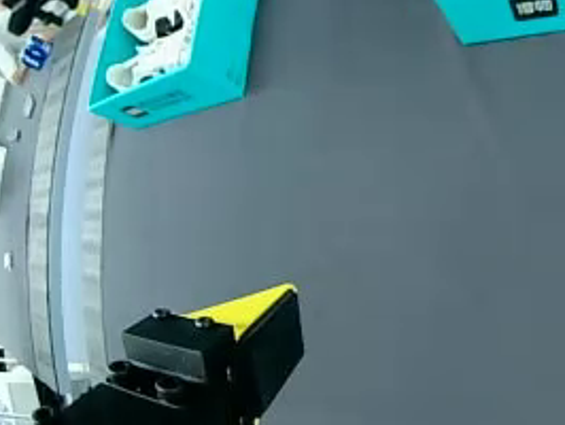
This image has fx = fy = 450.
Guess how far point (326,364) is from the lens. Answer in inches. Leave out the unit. 24.4
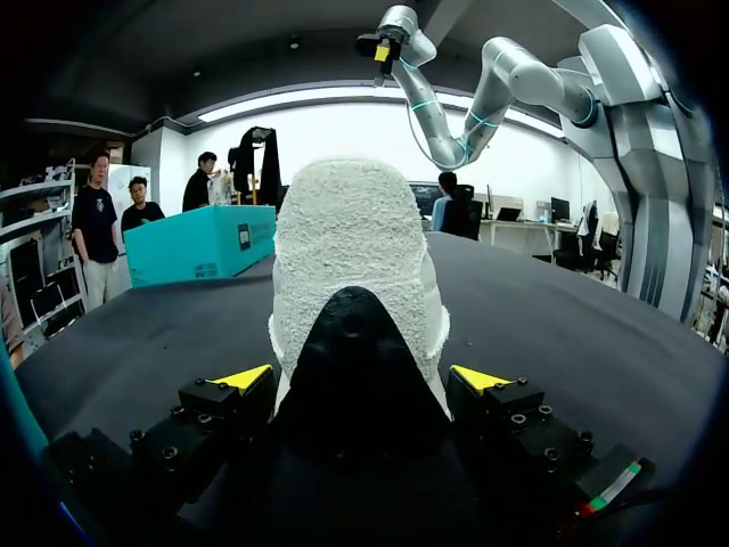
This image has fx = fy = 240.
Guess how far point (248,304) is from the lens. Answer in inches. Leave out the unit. 10.7
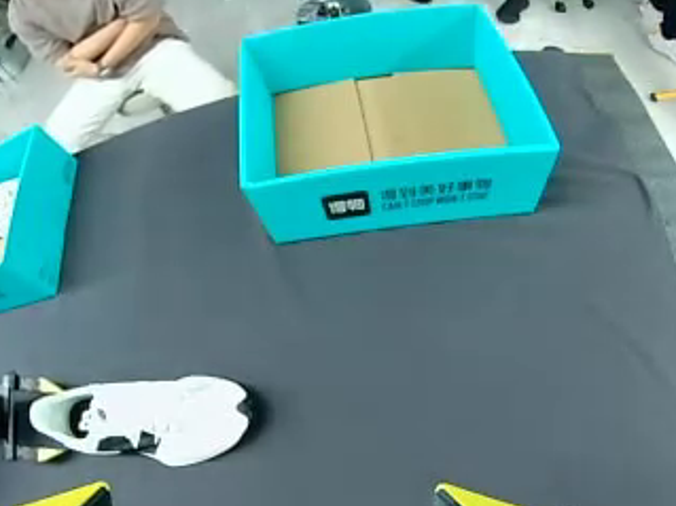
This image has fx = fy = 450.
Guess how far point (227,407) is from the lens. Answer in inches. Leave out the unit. 18.5
